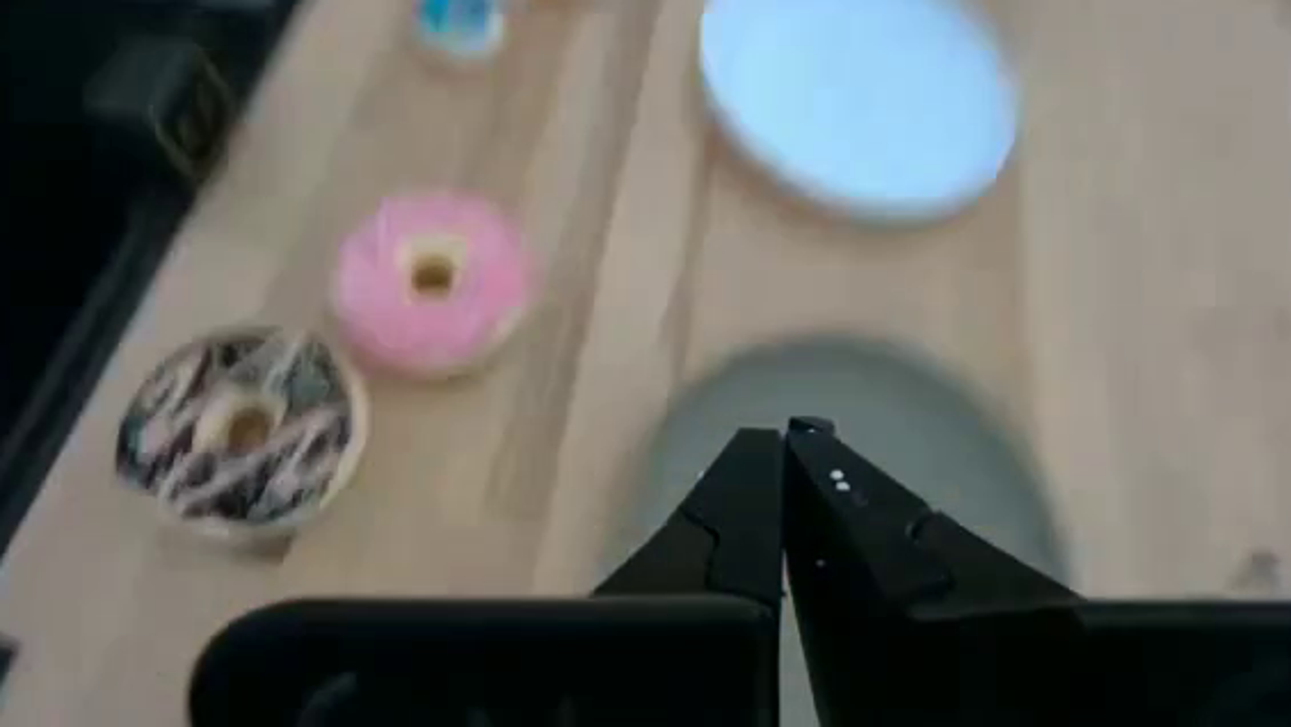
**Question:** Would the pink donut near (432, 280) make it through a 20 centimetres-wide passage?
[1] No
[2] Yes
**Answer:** 2

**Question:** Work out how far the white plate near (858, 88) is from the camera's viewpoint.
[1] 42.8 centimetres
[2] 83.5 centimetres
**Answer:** 1

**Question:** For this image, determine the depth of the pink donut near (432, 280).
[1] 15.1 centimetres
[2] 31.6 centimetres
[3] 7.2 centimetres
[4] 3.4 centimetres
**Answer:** 2

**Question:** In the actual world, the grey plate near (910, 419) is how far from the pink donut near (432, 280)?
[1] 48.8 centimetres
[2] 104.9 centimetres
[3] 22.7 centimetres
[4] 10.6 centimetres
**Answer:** 3

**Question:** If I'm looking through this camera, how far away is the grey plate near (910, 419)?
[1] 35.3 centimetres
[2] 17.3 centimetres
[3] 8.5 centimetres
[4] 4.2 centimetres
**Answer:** 1

